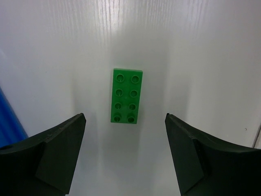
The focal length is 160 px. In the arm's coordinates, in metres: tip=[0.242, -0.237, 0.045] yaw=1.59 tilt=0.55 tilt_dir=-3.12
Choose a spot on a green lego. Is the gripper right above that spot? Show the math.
Green lego: at (126, 96)
Where the gripper would land: (125, 105)
Offset right in the picture ≈ 0.001 m
Offset up in the picture ≈ 0.011 m
Picture right, in the arm's axes = (cos(yaw), sin(yaw)) = (cos(1.59), sin(1.59)) = (-0.019, 1.000)
Picture up, in the arm's axes = (-sin(yaw), cos(yaw)) = (-1.000, -0.019)
Move = offset right × picture right + offset up × picture up = 0.001 × (-0.019, 1.000) + 0.011 × (-1.000, -0.019) = (-0.011, 0.001) m
Goal = tip + move = (0.242, -0.237) + (-0.011, 0.001) = (0.231, -0.236) m
Distance to move = √((-0.011)² + 0.001²) = 0.011 m
Lined up (within 0.02 m)? 0.011 < 0.02, so yes
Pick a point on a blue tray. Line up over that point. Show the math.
Blue tray: at (7, 122)
Where the gripper would land: (125, 105)
Offset right in the picture ≈ -0.138 m
Offset up in the picture ≈ -0.020 m
Picture right, in the arm's axes = (cos(yaw), sin(yaw)) = (cos(1.59), sin(1.59)) = (-0.019, 1.000)
Picture up, in the arm's axes = (-sin(yaw), cos(yaw)) = (-1.000, -0.019)
Move = offset right × picture right + offset up × picture up = -0.138 × (-0.019, 1.000) + (-0.020) × (-1.000, -0.019) = (0.023, -0.138) m
Goal = tip + move = (0.242, -0.237) + (0.023, -0.138) = (0.265, -0.375) m
Distance to move = √(0.023² + (-0.138)²) = 0.140 m
Lined up already (within 0.02 m)? 0.140 ≥ 0.02, so no
